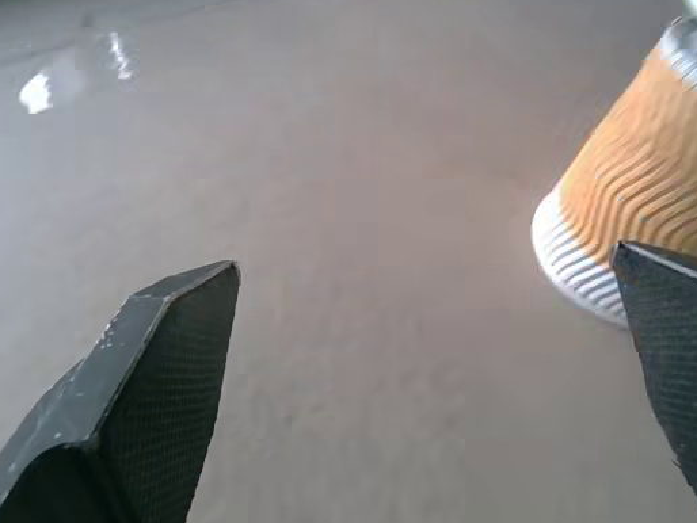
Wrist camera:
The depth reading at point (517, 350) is 18 cm.
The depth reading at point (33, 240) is 19 cm.
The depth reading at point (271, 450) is 15 cm.
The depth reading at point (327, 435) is 16 cm.
